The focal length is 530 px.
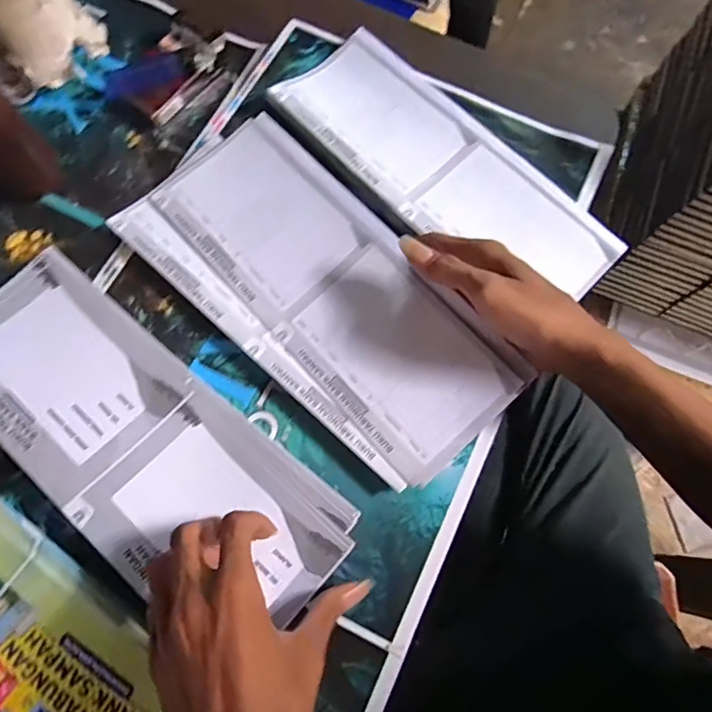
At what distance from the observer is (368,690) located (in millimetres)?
337

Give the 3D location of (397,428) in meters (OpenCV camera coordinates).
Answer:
(0.029, 0.051, 0.371)

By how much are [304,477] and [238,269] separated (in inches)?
6.58

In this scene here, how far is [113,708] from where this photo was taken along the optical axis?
0.314m

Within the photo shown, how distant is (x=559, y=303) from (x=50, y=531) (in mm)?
371

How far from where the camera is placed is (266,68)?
1.586 feet

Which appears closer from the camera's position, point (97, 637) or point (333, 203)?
point (97, 637)

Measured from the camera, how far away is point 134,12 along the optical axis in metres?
0.496

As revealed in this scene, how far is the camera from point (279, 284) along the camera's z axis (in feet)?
1.317

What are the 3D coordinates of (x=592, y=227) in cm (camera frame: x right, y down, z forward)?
(19.4, -10.5, 43.1)

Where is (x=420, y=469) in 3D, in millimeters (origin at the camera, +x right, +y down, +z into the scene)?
(45, 78, 363)

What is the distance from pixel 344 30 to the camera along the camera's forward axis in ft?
1.661

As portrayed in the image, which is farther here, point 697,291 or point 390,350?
point 697,291

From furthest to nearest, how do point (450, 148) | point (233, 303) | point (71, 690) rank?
1. point (450, 148)
2. point (233, 303)
3. point (71, 690)

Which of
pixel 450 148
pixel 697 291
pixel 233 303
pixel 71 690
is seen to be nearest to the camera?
pixel 71 690

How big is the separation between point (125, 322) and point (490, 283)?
0.266 metres

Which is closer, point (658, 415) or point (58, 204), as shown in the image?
point (658, 415)

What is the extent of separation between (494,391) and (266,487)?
6.72 inches

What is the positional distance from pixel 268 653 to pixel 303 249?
27.2cm

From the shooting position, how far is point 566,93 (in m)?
1.530

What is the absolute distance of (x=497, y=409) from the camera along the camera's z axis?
36.7 centimetres

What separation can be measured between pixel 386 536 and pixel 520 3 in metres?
1.905

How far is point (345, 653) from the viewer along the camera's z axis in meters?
0.341
